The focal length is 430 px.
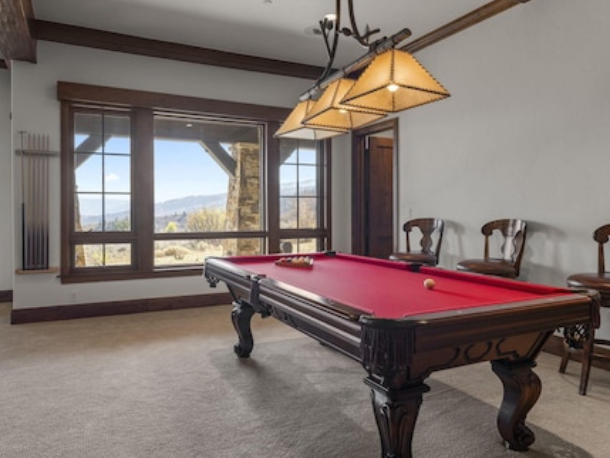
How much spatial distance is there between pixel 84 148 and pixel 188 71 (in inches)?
57.9

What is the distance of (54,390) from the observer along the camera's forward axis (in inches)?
103

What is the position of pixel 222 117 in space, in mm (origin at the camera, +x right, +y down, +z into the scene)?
(-1022, -1370, 5245)

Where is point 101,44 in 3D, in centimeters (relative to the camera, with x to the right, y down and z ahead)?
(-216, -195, 442)

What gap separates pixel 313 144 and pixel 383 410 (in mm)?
4613

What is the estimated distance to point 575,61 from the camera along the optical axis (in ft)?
11.3

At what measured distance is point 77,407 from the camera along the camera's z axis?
94.5 inches

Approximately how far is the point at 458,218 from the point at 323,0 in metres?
2.45

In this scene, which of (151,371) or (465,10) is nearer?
(151,371)

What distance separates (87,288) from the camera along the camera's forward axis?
4.47 metres

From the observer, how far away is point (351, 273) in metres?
2.83

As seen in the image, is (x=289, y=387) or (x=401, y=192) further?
(x=401, y=192)

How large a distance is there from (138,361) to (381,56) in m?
2.66

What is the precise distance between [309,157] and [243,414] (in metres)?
4.11

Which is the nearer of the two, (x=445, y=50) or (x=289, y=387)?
(x=289, y=387)

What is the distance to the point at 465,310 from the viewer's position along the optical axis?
5.38ft

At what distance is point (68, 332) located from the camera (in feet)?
12.8

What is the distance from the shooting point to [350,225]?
6108 millimetres

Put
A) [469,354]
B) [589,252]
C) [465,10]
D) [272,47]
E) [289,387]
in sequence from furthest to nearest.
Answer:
[272,47] → [465,10] → [589,252] → [289,387] → [469,354]

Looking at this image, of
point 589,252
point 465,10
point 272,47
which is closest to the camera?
point 589,252

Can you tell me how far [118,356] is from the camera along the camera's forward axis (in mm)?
3282

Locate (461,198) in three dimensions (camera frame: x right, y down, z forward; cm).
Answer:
(154, -31, 444)

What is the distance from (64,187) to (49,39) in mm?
1488
